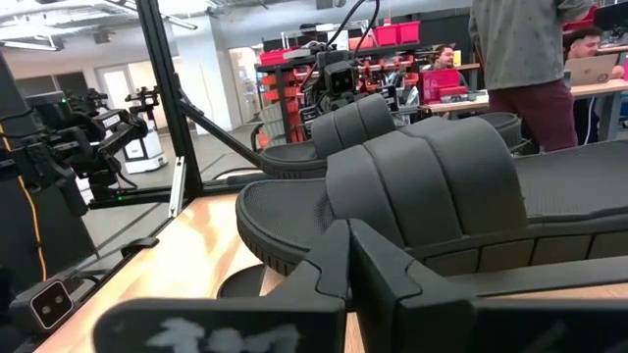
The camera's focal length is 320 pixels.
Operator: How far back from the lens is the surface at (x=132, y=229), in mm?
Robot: approx. 2672 mm
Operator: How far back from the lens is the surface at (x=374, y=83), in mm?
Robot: approx. 2065 mm
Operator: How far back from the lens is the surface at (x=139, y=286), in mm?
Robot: approx. 431 mm
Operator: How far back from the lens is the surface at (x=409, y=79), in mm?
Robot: approx. 2083 mm
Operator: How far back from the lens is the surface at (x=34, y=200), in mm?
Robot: approx. 1918 mm
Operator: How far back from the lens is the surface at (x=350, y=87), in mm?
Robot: approx. 581 mm
